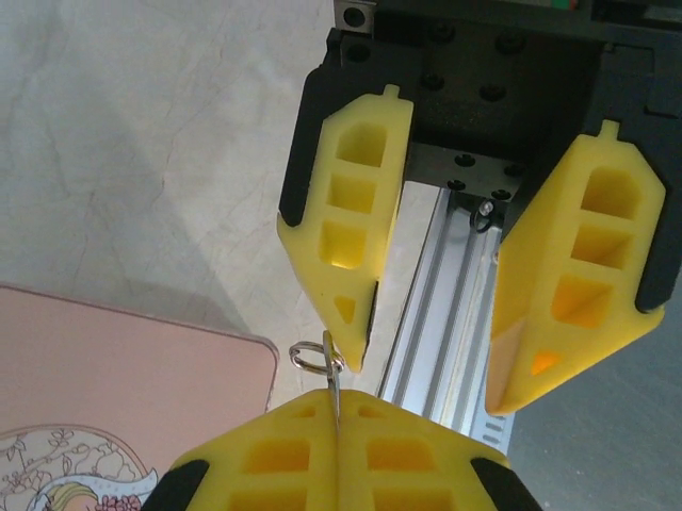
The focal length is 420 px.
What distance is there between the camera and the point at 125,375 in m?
0.237

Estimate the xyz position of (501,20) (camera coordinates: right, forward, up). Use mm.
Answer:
(38, 95, 54)

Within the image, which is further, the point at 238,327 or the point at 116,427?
the point at 238,327

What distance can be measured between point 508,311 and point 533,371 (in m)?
0.019

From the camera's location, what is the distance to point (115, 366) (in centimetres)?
23.7

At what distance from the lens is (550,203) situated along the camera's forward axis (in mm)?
95

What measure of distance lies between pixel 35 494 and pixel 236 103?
320 mm

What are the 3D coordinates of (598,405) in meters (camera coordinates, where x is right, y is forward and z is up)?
(0.265, 0.417, -0.149)

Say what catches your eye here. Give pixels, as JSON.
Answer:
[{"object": "key", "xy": [335, 381]}]

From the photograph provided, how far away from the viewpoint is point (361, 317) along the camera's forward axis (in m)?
0.094

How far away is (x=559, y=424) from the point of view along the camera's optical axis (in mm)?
402

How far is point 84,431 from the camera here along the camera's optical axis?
0.226m

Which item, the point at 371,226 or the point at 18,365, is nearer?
the point at 371,226

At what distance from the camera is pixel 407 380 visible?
0.370 meters

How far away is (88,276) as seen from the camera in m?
0.320

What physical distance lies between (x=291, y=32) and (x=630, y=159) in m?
0.400

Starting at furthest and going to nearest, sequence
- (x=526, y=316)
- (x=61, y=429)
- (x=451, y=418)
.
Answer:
(x=451, y=418)
(x=61, y=429)
(x=526, y=316)
